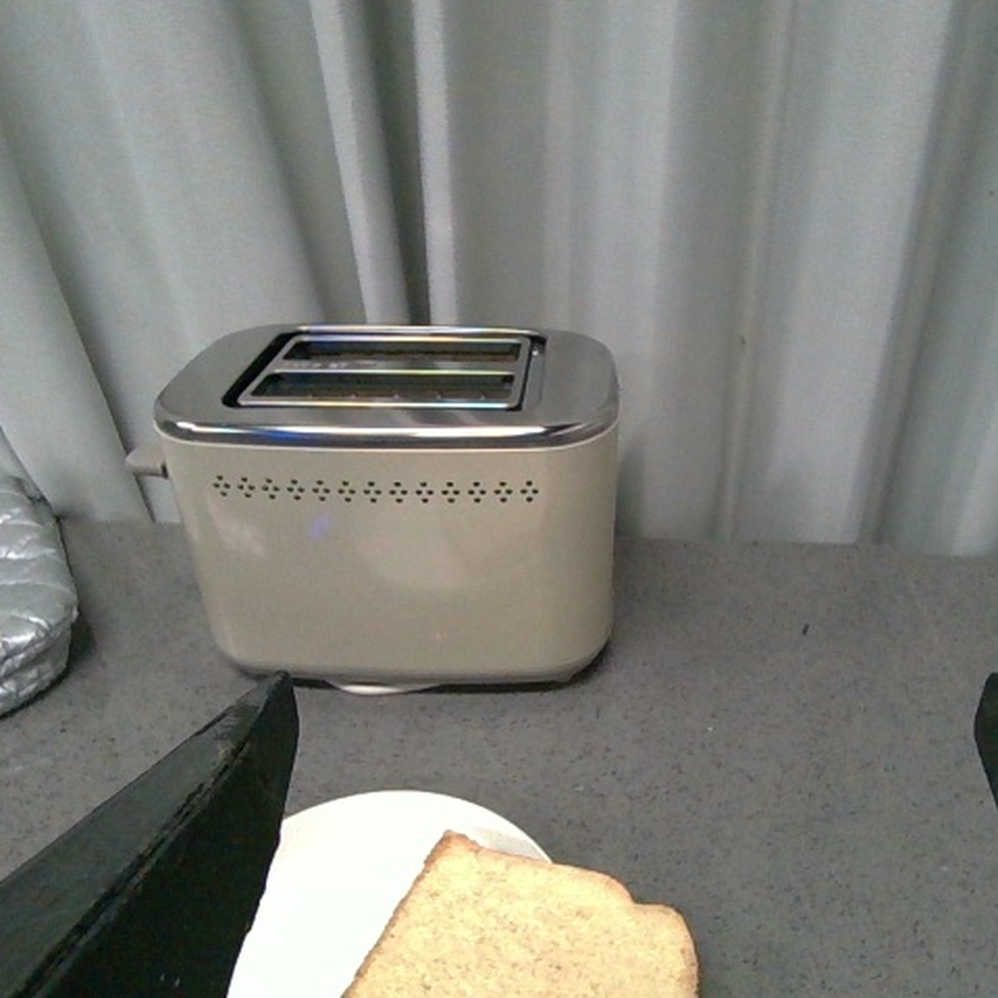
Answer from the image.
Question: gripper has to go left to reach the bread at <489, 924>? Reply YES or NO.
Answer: YES

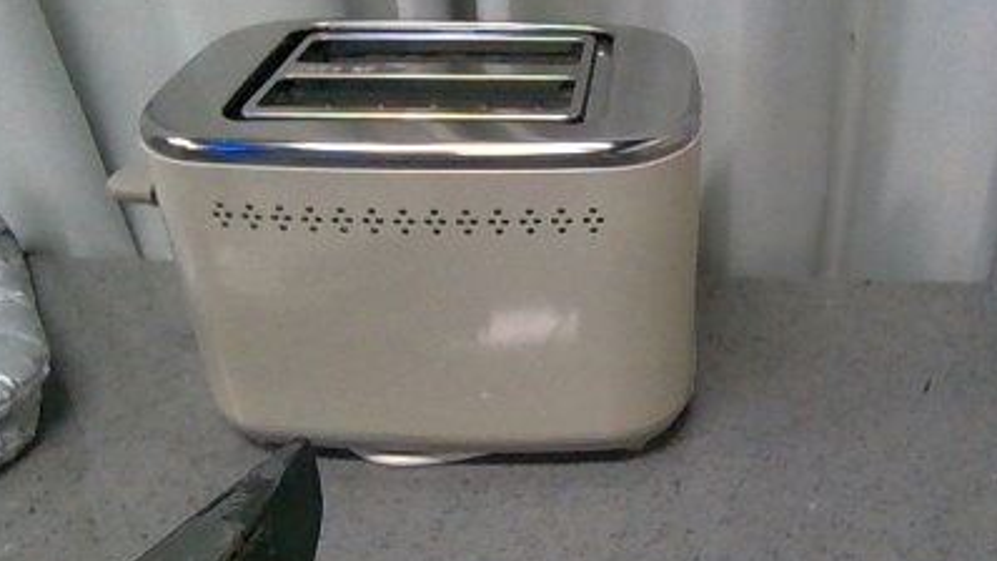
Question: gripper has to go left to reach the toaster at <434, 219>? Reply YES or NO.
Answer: YES

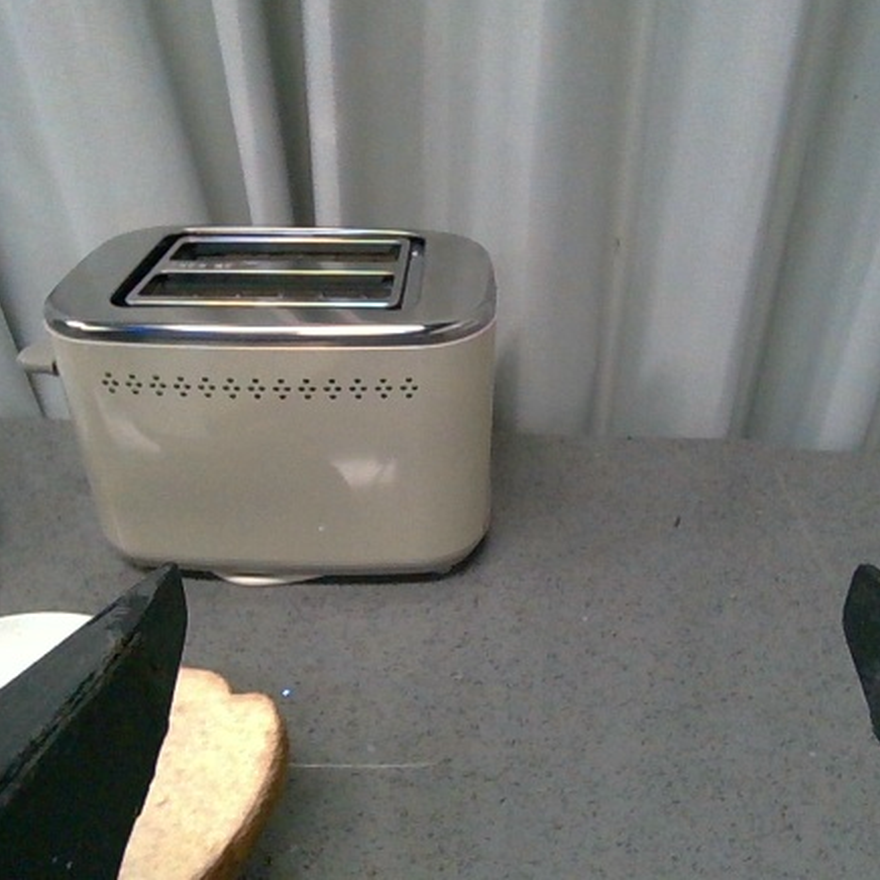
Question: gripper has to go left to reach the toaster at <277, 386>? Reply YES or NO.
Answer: YES

